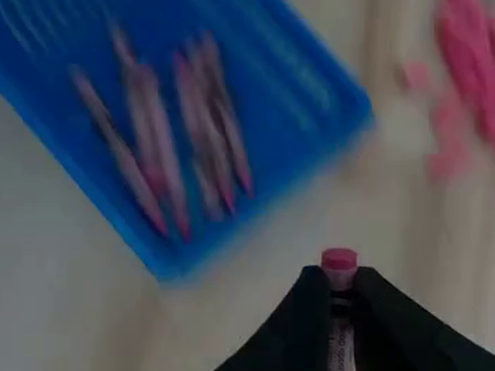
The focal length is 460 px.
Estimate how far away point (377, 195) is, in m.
0.250
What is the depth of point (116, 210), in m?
0.165
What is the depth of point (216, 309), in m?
0.220
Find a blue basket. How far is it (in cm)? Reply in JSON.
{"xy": [26, 6], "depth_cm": 20.6}
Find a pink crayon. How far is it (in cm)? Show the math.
Pixel: (147, 202)
Edges: (77, 70), (166, 236)
Apparent size = sqrt((166 - 77)**2 + (236 - 70)**2) = 188 px
True size ~ 9.3 cm
Depth = focal length * true size / apparent size = 460 * 9.3 / 188 = 22.8 cm
